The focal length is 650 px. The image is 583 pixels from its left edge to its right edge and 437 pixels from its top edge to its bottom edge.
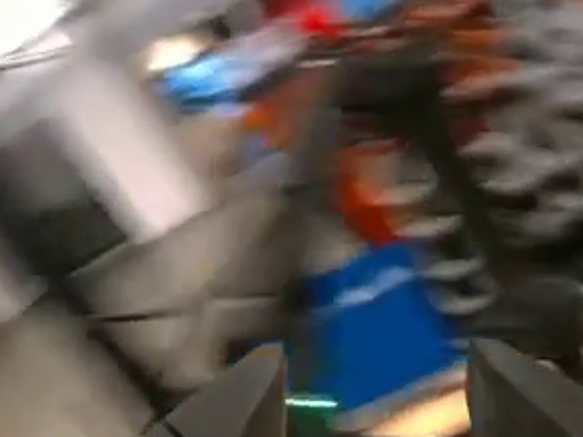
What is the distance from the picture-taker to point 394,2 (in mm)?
2056

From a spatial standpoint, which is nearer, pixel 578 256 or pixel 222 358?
pixel 222 358

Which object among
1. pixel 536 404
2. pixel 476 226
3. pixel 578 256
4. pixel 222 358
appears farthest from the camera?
pixel 578 256

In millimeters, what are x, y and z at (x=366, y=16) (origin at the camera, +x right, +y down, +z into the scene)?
(241, -640, 2091)

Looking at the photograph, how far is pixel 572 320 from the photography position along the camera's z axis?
566 mm

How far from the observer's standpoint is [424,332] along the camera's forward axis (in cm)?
227.1

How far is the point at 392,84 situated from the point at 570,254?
1.90 m

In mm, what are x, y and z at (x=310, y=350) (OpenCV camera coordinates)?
(12, 84, 409)

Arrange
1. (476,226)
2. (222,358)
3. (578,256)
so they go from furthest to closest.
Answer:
(578,256), (476,226), (222,358)

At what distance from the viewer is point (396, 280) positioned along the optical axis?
232.0 cm

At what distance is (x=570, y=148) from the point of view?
209.5cm

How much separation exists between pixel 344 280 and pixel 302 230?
2235 mm

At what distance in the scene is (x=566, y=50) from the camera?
78.14 inches

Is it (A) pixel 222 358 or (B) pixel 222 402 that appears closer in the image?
(B) pixel 222 402

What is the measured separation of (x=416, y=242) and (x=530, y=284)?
1.81 meters

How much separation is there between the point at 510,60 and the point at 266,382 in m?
2.15

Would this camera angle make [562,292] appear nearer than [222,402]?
No

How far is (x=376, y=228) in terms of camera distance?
273.1cm

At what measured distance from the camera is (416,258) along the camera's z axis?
236.9 cm

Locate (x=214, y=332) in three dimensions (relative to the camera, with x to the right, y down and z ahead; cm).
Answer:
(-4.9, 7.3, 41.1)

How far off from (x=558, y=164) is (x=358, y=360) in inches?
38.44

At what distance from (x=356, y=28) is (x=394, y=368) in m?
1.19

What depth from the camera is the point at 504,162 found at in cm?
213.3
